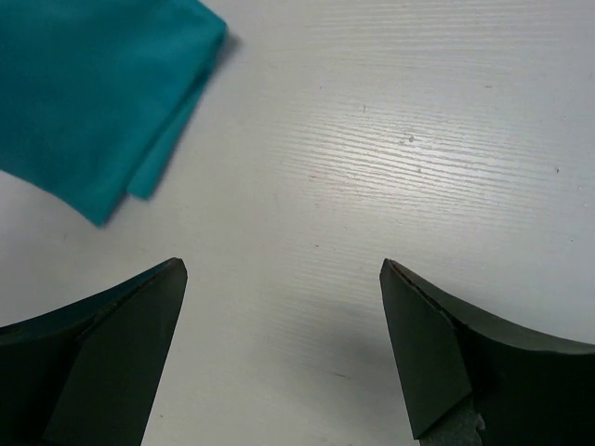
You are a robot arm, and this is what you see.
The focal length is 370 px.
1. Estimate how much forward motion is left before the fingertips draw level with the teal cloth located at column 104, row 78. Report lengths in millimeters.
186 mm more.
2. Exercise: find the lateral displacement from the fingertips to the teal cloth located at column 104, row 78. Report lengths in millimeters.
Close to 146 mm to the left.
